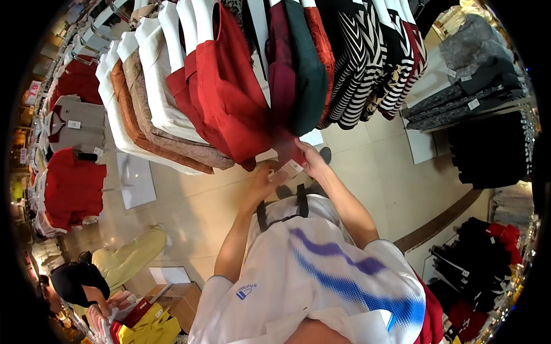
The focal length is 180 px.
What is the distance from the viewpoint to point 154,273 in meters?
1.446

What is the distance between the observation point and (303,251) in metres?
0.319

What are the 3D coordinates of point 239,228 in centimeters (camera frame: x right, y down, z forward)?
(-9.6, 13.2, 41.3)

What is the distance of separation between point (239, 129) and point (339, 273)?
290 millimetres

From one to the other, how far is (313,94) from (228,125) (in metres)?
0.151

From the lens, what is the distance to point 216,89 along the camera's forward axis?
0.678ft

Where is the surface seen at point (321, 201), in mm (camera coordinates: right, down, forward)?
(145, 90, 589)

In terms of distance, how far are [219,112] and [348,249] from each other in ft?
1.137

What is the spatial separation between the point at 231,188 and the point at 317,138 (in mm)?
763

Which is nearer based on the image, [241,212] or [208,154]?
[241,212]

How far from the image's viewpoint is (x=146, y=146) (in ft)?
1.080

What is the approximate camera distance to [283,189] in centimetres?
133.3

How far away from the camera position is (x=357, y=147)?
1.480m

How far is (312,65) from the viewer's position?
0.732 ft

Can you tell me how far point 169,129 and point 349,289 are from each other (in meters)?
0.419

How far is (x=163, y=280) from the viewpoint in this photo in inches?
56.90

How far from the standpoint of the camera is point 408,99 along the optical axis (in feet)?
4.861

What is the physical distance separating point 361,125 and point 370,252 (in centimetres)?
142.2

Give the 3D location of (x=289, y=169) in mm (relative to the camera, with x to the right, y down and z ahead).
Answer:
(28, -15, 464)
